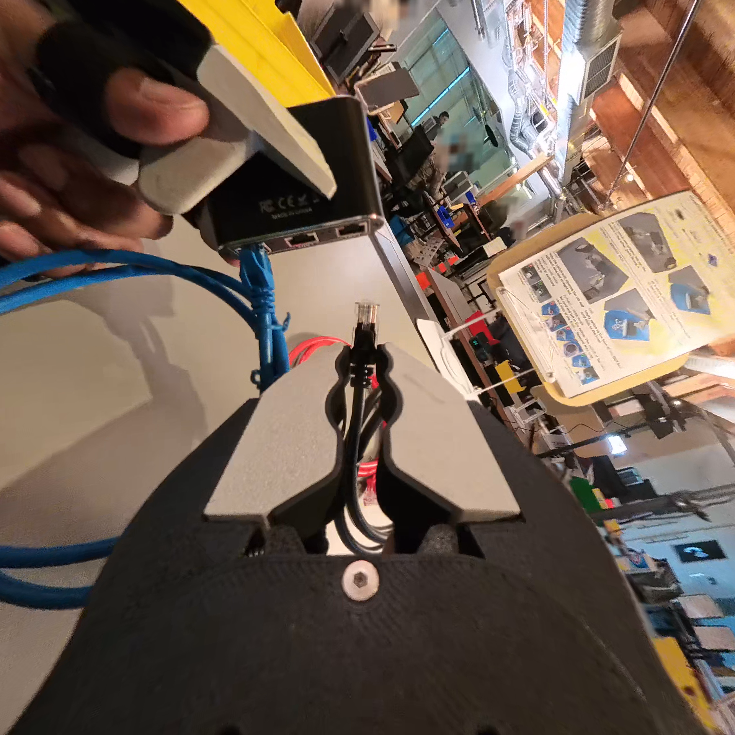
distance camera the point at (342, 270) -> about 45.6 centimeters
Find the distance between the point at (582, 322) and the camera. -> about 58.7 centimeters
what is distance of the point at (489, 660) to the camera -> about 4.2 centimeters
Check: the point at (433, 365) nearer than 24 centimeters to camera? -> no
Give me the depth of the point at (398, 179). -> about 379.0 centimeters
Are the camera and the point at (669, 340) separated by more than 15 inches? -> yes
